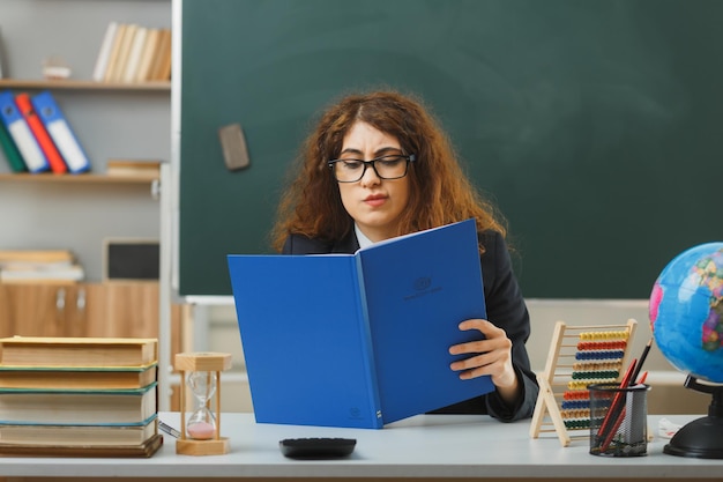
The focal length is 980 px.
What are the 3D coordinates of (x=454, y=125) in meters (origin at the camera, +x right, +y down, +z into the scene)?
(0.33, -0.41, 3.50)

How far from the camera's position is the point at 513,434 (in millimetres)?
1728

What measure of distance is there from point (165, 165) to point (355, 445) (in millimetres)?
2122

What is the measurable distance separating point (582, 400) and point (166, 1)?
3.67 m

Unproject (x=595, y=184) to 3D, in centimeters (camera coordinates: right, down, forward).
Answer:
(84, -20, 352)

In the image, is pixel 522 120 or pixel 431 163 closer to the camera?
pixel 431 163

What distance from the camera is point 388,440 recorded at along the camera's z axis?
5.27 ft

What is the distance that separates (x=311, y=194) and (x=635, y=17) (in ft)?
5.45

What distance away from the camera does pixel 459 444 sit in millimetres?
1582

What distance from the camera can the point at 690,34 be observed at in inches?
138

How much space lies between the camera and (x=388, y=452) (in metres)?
1.49

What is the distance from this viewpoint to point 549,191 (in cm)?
351

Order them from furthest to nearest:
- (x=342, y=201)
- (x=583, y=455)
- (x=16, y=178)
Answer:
(x=16, y=178) → (x=342, y=201) → (x=583, y=455)

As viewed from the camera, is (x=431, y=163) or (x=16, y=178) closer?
(x=431, y=163)

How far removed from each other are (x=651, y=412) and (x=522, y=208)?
920 millimetres

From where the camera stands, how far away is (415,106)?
2461mm

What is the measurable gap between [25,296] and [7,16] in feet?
4.87

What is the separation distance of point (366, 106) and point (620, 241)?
1.46 metres

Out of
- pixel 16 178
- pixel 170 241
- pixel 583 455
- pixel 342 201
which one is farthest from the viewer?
pixel 16 178

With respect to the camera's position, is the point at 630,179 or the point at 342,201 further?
the point at 630,179

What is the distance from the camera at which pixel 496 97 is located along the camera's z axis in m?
3.52

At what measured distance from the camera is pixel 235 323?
3953mm

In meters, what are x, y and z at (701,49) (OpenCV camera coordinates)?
(1.22, -0.69, 3.50)
